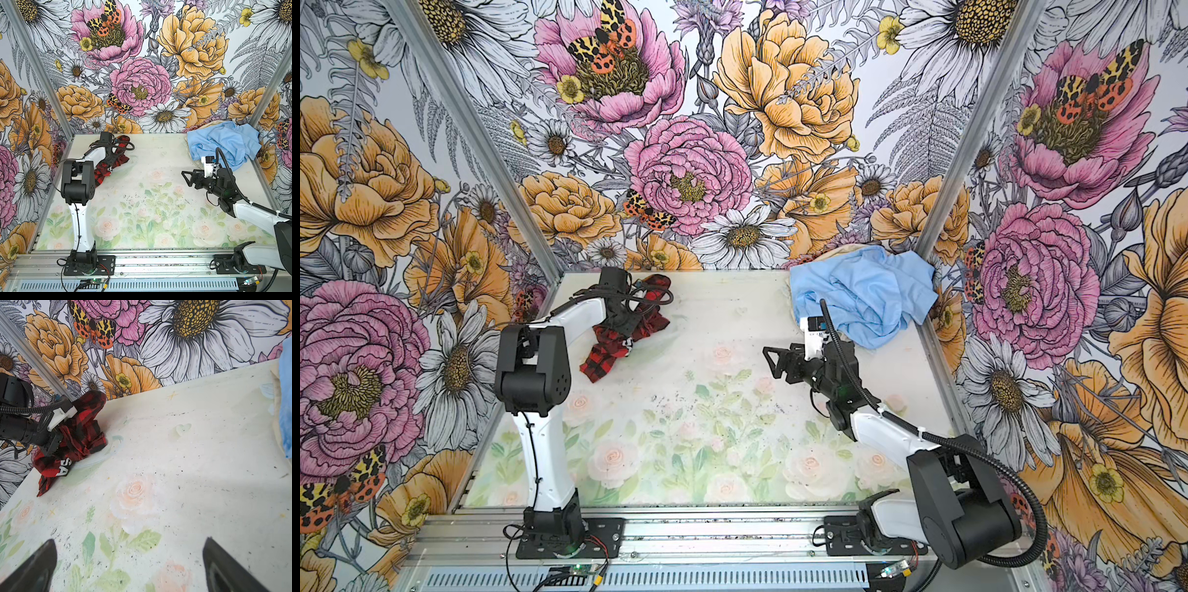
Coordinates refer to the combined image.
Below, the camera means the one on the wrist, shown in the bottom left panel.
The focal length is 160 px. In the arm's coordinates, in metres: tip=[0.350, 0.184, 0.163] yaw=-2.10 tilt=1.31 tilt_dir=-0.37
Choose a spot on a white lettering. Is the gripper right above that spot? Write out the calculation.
White lettering: pixel (63, 469)
Where the gripper would land: (197, 588)
Error right in the image ≈ -0.292 m
Error up in the image ≈ 0.278 m
Image right, in the arm's axes = (cos(yaw), sin(yaw)) = (cos(-2.10), sin(-2.10)) = (-0.505, -0.863)
Image up, in the arm's axes = (-sin(yaw), cos(yaw)) = (0.863, -0.505)
Move = error right · image right + error up · image up = -0.292 · (-0.505, -0.863) + 0.278 · (0.863, -0.505) = (0.387, 0.112) m
Goal = tip + move = (0.350, 0.184) + (0.387, 0.112) = (0.737, 0.296) m
Length of the move = √(0.387² + 0.112²) = 0.403 m
Lined up (within 0.02 m)? 0.403 ≥ 0.02, so no
